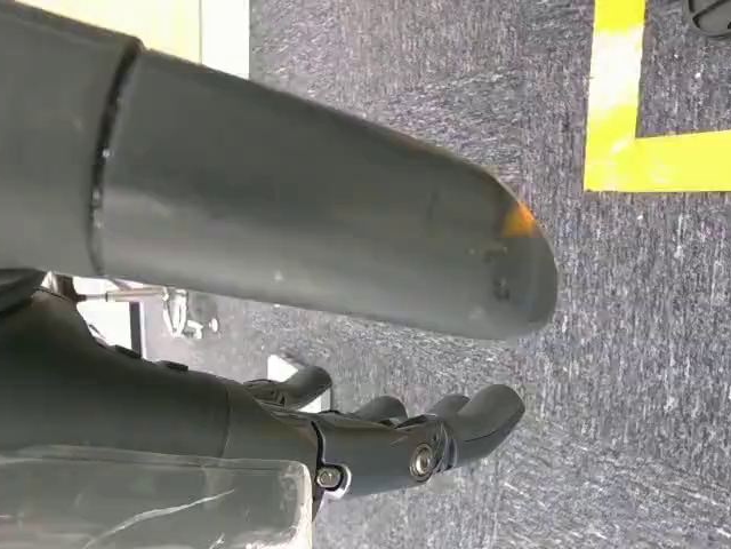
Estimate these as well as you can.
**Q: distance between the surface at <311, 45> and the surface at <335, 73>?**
13.3 cm

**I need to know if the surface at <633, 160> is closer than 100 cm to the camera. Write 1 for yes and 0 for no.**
1

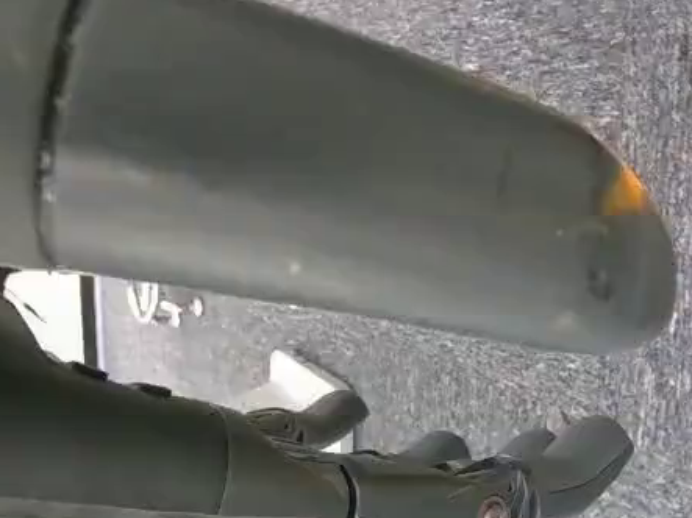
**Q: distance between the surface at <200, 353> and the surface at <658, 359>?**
128.7 cm

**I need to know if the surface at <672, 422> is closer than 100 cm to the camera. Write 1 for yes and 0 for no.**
1

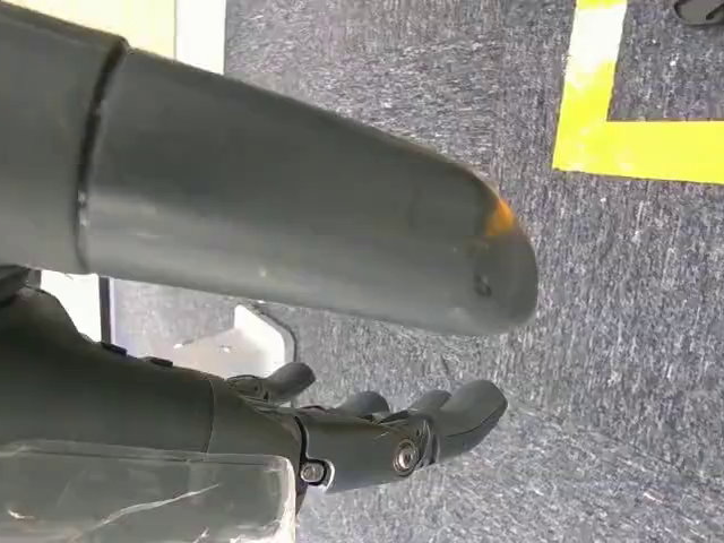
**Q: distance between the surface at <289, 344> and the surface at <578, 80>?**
80.9 cm

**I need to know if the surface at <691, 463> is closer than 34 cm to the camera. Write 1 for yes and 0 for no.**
0

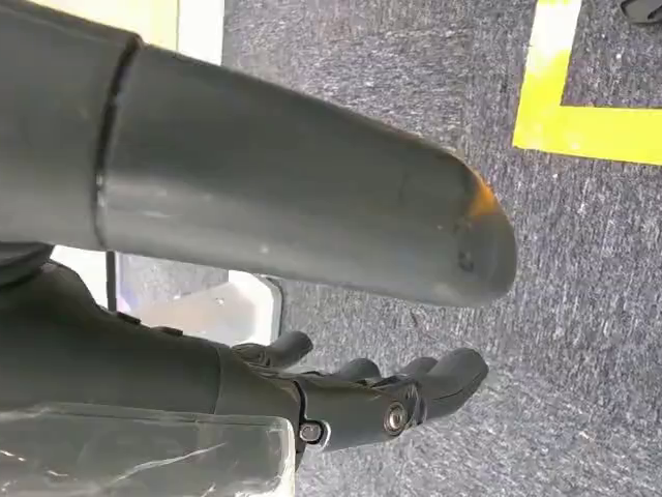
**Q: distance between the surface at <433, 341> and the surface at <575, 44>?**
51.1 cm

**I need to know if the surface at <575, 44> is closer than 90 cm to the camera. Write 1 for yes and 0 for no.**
1

